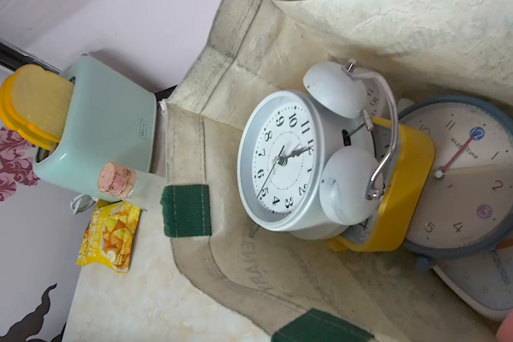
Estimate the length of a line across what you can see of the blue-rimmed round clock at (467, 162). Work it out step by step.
Actual size ≈ 11.7 cm
Opposite edges: (465, 96), (470, 254)
Size in pixels = sqrt((470 - 465)^2 + (254 - 96)^2) = 158 px
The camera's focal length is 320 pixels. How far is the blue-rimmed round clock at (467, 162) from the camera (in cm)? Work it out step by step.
Depth = focal length * actual size / size in pixels = 320 * 11.7 / 158 = 23.7 cm
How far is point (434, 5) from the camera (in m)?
0.201
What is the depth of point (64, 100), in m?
0.545
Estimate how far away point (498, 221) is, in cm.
24.0
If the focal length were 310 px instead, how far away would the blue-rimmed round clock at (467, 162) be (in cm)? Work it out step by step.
Depth = focal length * actual size / size in pixels = 310 * 11.7 / 158 = 23.0 cm
